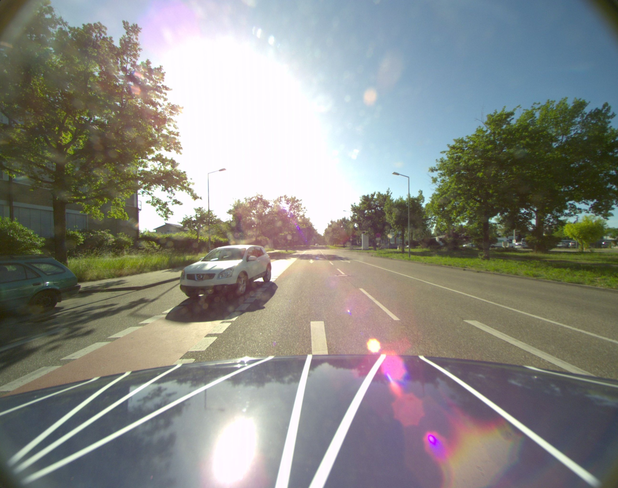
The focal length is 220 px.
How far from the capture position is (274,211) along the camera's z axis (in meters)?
40.9

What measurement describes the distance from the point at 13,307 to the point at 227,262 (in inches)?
197

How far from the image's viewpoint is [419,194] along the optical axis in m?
26.3

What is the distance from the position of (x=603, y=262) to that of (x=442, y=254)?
11.2 meters

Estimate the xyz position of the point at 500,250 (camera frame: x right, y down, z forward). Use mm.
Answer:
(21565, 426, 24619)

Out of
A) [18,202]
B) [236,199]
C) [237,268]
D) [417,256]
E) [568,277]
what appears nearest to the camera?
[237,268]

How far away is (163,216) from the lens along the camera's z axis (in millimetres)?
15837

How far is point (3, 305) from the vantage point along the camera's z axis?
4.74 metres

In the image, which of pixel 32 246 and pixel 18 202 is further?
pixel 18 202

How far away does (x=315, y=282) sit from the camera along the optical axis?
365 inches

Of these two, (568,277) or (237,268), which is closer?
(237,268)

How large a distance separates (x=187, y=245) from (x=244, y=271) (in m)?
21.7

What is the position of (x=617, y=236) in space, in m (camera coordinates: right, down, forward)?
(21.09, -0.70, 14.89)

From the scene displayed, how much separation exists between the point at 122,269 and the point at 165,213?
18.1ft

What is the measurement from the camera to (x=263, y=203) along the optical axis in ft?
142

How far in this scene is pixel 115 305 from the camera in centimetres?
670

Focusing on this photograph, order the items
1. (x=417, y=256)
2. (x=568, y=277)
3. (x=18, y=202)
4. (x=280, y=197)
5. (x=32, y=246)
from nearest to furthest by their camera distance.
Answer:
(x=568, y=277) → (x=32, y=246) → (x=18, y=202) → (x=417, y=256) → (x=280, y=197)

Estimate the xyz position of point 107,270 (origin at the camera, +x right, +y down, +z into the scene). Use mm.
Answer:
(-10644, 1271, 11413)

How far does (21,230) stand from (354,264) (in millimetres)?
19553

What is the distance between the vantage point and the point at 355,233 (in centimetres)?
7614

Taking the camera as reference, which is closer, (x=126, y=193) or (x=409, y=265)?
(x=126, y=193)

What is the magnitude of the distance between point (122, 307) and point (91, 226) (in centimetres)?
2019

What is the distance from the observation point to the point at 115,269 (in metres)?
11.6
